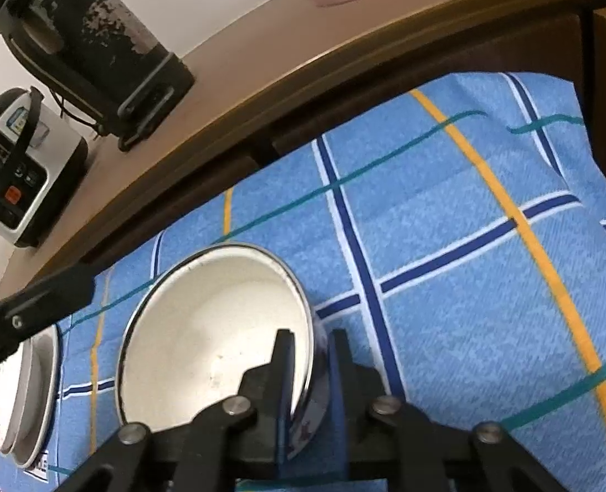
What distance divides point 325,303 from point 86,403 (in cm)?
23.3

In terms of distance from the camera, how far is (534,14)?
187 mm

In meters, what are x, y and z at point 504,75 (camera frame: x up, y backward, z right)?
(0.128, -0.196, 0.148)

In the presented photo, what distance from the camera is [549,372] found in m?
0.097

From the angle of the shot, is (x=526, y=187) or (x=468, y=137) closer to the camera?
(x=526, y=187)

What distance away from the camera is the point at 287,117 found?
26.0 cm

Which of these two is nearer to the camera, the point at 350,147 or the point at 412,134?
the point at 412,134

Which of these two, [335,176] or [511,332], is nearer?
[511,332]

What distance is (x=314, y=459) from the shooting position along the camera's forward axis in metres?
0.126

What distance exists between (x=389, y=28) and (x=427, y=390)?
0.231 meters

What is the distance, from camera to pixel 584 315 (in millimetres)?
99

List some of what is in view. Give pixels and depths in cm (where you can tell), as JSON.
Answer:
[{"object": "white enamel bowl", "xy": [207, 347], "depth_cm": 16.1}, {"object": "rice cooker", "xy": [13, 170]}, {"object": "blue checked cloth", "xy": [456, 292], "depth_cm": 13.5}]

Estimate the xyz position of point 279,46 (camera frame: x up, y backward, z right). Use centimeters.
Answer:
(18.7, -27.8, -2.2)

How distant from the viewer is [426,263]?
149 millimetres

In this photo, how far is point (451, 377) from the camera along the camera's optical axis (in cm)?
11.8

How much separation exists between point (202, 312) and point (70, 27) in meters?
0.317

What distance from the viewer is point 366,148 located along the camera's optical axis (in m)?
0.209

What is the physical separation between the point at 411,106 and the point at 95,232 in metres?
0.317
